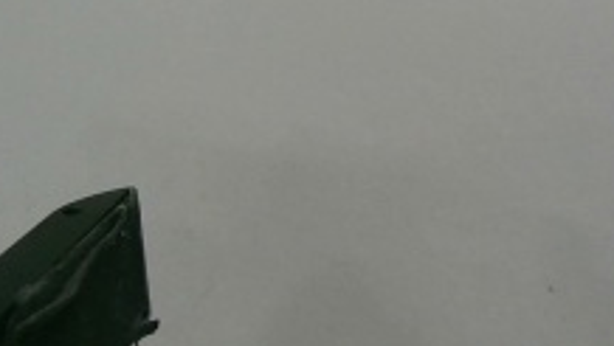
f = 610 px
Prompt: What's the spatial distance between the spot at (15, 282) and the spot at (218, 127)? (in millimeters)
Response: 108 millimeters

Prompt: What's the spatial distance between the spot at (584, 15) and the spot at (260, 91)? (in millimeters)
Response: 108 millimeters

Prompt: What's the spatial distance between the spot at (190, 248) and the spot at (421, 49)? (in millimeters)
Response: 95 millimeters

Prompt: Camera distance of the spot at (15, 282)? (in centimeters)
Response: 6.9 centimeters

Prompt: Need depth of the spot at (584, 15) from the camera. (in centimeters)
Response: 19.3 centimeters

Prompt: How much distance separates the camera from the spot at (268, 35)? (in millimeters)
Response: 200 millimeters

